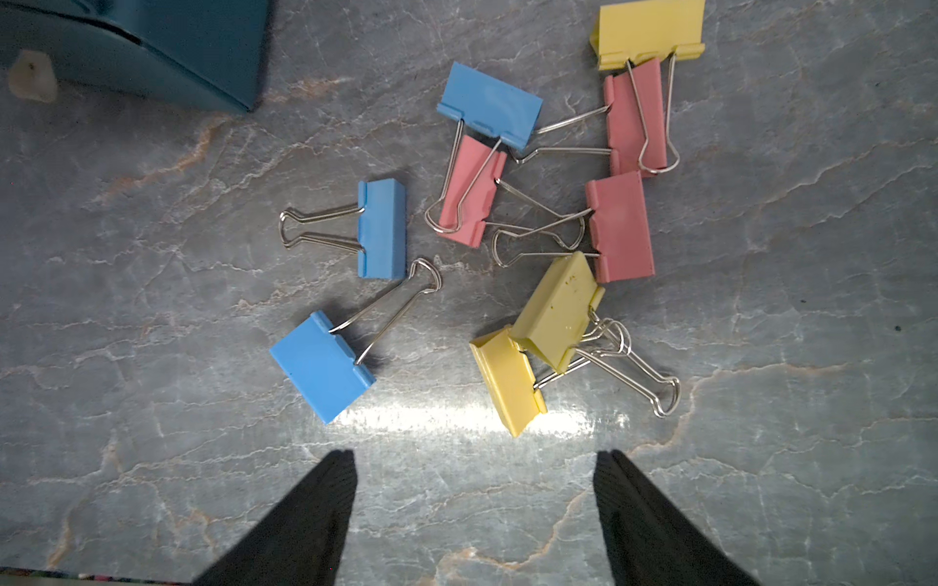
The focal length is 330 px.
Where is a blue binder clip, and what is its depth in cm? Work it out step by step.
Location: (330, 377)
Endpoints: (297, 388), (439, 272)
Span in the image = sqrt((439 - 297)**2 + (388 - 272)**2) = 183 px
True span ~ 9.8 cm
Distance = focal length * true span / span in the image = 330 * 9.8 / 183 = 17.7 cm
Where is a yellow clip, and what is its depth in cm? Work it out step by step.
Location: (548, 328)
Endpoints: (535, 354), (590, 268)
Span in the image = sqrt((590 - 535)**2 + (354 - 268)**2) = 102 px
True span ~ 5.2 cm
Distance = focal length * true span / span in the image = 330 * 5.2 / 102 = 16.8 cm
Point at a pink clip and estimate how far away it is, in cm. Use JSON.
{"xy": [620, 235], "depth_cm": 17.1}
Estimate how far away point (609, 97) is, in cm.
17.7
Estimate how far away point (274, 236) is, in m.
0.203
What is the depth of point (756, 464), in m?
0.185
